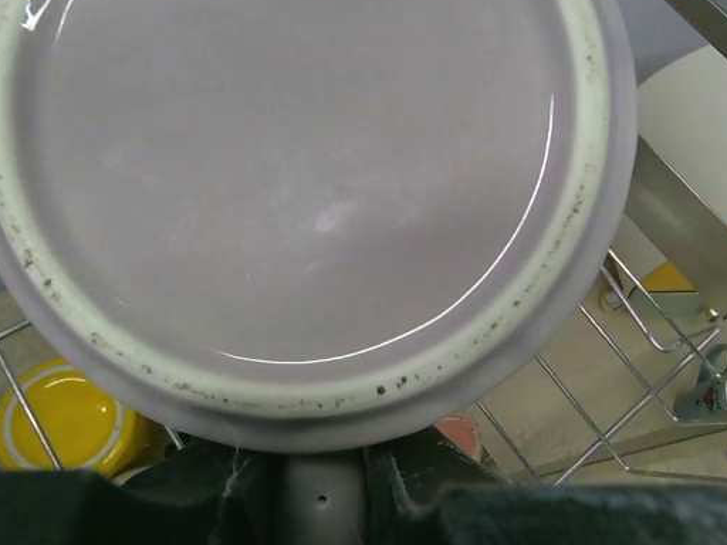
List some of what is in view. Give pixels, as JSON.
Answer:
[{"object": "handle", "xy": [323, 521]}]

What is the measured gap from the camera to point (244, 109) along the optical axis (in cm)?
8.3

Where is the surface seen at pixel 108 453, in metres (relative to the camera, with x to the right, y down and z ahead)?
(-0.160, 0.113, 0.342)

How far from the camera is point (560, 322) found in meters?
0.08

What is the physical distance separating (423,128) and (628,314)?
23.82 inches

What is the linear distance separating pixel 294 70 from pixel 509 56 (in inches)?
1.26

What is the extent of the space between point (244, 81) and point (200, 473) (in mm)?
57

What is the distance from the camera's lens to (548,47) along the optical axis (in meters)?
0.08

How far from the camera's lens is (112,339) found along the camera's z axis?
0.08 meters

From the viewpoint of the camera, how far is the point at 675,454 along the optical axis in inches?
10.87

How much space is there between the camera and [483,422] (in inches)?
20.88

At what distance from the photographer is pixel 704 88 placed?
1.519ft

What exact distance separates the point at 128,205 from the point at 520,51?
62 mm

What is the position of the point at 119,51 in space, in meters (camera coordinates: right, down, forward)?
(-0.037, -0.033, 0.083)

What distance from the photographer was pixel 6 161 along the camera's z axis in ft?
0.26
